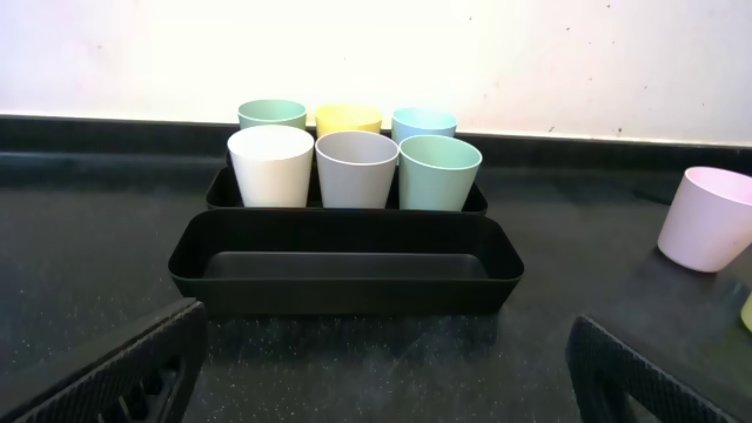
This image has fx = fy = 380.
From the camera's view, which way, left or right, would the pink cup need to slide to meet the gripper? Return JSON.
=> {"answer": "left"}
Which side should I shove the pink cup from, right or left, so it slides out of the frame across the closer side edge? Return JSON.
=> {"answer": "left"}
